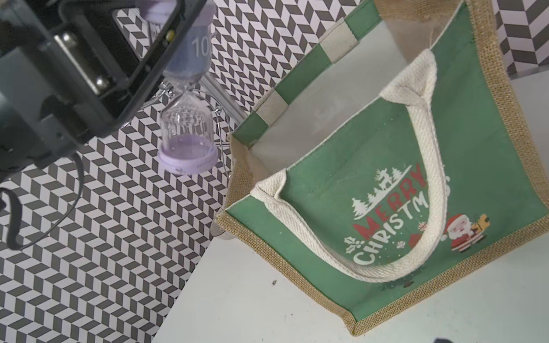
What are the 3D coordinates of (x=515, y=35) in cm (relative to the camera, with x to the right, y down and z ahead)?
(32.8, -17.4, 44.2)

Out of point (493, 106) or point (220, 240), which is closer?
point (493, 106)

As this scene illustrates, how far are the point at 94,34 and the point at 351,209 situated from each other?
212mm

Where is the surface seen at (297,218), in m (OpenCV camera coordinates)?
(0.018, 0.037, 0.240)

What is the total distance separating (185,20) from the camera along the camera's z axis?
15.8 cm

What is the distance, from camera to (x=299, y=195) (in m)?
0.24

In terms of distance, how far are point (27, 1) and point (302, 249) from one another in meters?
0.25

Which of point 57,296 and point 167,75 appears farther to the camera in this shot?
point 57,296

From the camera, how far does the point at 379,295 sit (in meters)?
0.34

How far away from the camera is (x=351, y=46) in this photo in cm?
37.5

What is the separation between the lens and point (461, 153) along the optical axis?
26.3 cm

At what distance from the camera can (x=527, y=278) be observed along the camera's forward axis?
0.971 ft

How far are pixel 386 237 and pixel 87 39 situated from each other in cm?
26.9

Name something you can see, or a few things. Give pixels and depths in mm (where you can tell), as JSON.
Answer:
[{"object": "purple hourglass", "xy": [184, 100]}, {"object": "canvas bag", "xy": [319, 201], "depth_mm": 244}]

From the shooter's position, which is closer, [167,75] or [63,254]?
[167,75]

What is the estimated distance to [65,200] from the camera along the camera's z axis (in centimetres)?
63.1

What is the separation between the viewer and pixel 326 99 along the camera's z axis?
1.346ft

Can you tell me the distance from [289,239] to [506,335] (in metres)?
0.21
